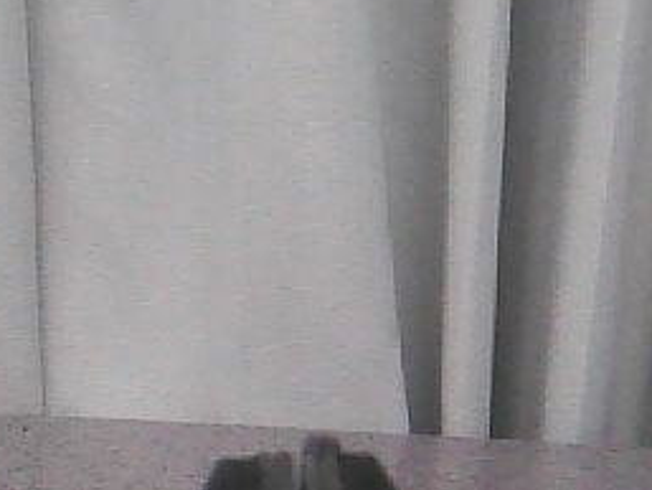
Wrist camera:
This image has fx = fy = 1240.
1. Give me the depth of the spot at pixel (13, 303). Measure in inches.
24.8 in
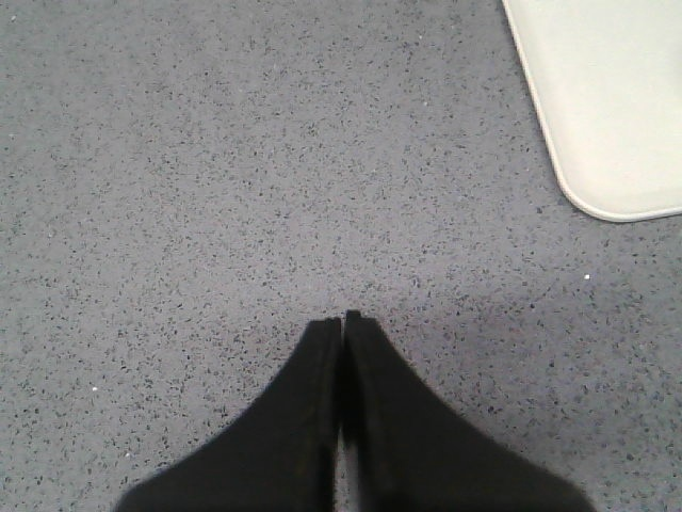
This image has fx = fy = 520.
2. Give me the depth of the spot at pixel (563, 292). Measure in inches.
11.8 in
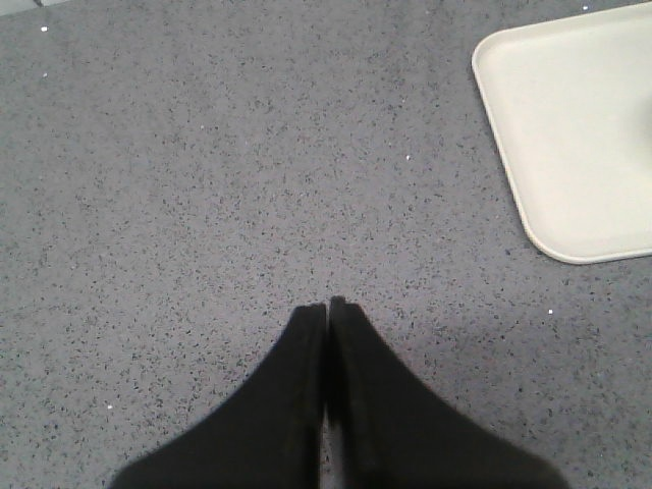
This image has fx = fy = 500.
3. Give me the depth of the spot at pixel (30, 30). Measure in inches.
22.6 in
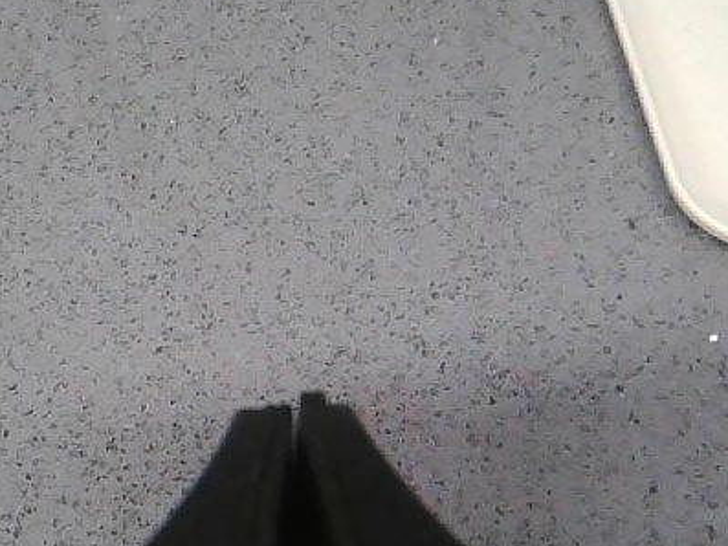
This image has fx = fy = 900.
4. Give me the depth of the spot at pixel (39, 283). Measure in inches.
13.7 in
